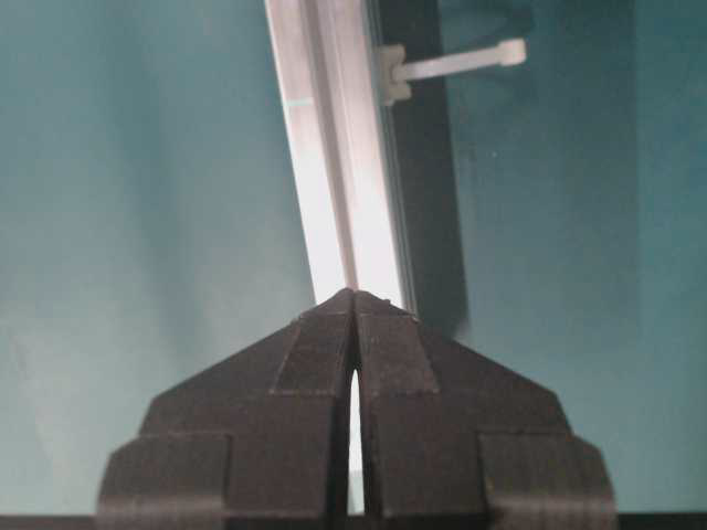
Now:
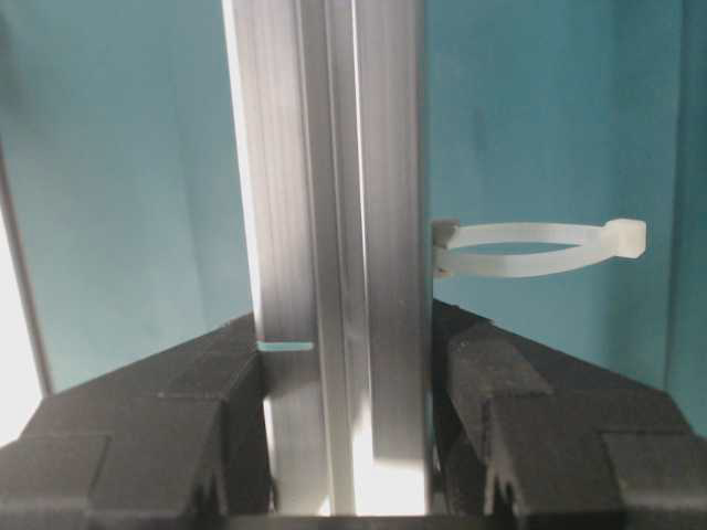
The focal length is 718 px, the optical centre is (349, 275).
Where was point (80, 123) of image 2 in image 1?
out of view
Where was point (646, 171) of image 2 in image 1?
out of view
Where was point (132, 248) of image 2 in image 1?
out of view
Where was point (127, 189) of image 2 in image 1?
out of view
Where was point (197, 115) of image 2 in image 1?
out of view
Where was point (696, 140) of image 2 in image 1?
out of view
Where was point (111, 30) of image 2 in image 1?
out of view
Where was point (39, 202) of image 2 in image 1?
out of view
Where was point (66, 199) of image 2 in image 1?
out of view
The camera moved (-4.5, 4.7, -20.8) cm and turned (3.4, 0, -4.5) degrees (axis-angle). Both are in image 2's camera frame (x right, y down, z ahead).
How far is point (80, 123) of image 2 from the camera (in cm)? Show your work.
Match in image 1: out of view, so can't triangulate
Estimated depth ≈ 48.4 cm
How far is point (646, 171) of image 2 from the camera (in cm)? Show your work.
Match in image 1: out of view, so can't triangulate
Estimated depth ≈ 44.7 cm
